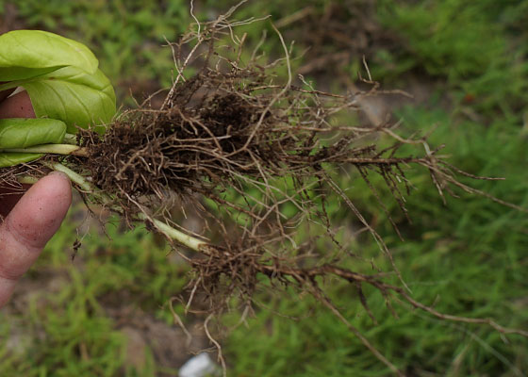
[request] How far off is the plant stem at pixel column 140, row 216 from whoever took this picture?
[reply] ~29.1 cm
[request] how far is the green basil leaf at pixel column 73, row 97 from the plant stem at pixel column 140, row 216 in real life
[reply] ~5.4 cm
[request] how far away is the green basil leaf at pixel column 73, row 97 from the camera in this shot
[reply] ~29.4 cm
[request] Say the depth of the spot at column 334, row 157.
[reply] ~28.3 cm
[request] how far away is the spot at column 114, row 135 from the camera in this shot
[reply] ~29.0 cm
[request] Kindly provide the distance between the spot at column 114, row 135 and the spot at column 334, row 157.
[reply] ~8.6 cm
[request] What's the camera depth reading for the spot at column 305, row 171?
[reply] ~29.4 cm
